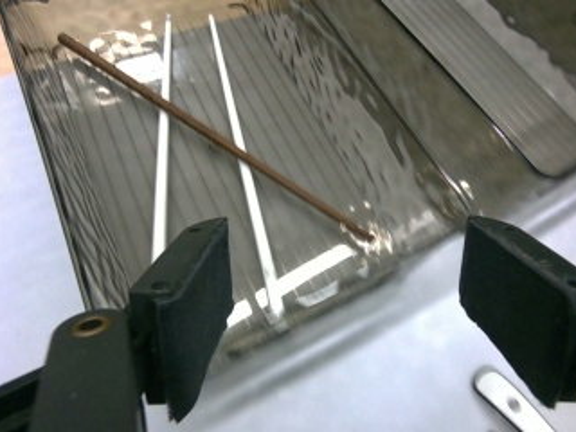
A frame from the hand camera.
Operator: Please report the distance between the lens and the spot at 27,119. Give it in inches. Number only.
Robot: 10.4
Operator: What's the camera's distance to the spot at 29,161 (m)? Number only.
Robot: 0.250
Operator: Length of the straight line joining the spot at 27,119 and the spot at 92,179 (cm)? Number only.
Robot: 6.7
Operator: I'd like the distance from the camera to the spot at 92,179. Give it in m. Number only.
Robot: 0.244
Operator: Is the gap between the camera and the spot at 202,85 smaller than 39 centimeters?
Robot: yep
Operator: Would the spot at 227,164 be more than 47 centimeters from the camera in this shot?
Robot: nope
